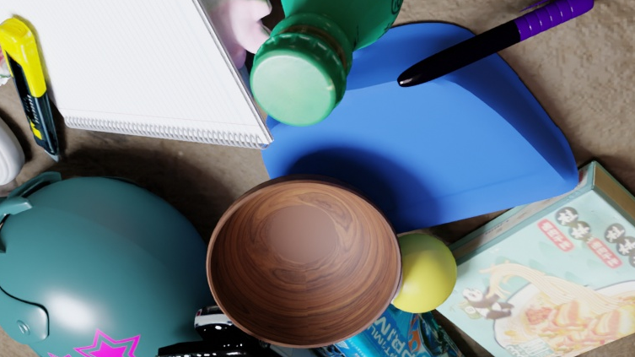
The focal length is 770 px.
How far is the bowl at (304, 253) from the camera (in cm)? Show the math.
Opposite edges: (206, 263), (401, 263)
Actual size: about 15.4 cm
Size in the image = 401 - 206 = 195 px
Depth = focal length * actual size / size in the image = 770 * 15.4 / 195 = 60.8 cm
